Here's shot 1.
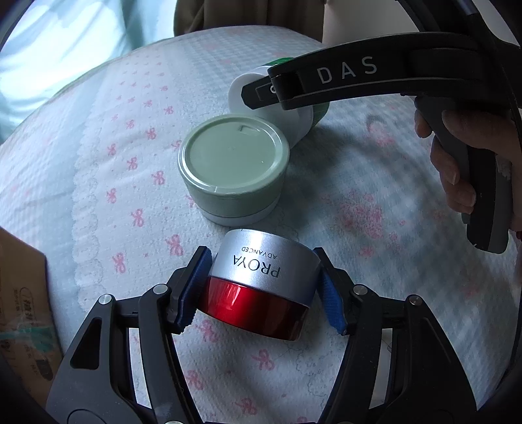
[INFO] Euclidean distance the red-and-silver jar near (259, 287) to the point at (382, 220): 5 inches
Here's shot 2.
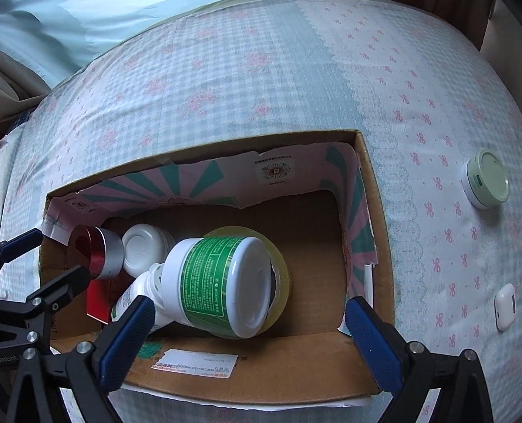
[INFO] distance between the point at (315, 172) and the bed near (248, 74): 8 inches
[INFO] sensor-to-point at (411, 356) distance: 2 inches
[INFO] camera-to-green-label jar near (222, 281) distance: 5 inches
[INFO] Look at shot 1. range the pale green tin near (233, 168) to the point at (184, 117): 5 inches
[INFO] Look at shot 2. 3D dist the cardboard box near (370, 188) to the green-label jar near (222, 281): 4 inches
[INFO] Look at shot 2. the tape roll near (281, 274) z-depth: 7 inches
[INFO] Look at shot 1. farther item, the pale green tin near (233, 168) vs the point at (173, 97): the point at (173, 97)
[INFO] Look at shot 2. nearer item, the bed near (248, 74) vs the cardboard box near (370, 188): the cardboard box
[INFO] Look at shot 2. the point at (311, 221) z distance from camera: 8 inches
